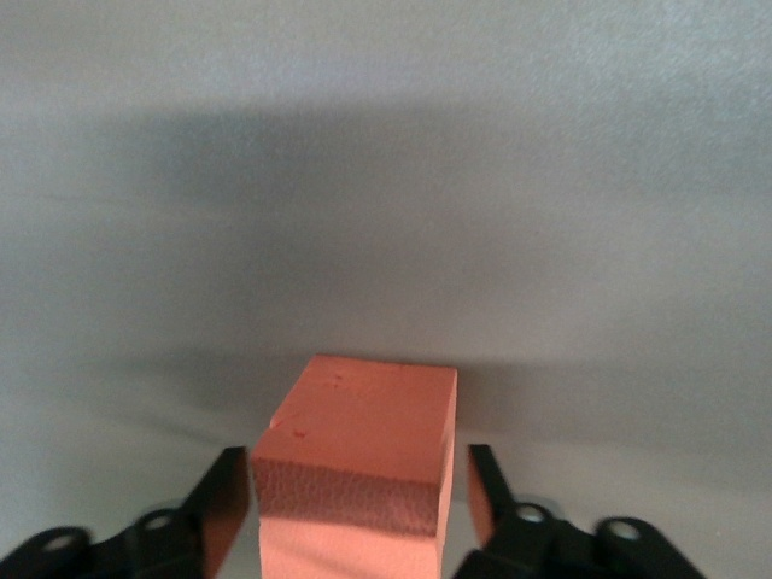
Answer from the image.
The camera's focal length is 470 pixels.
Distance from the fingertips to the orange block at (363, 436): 1.1 inches.
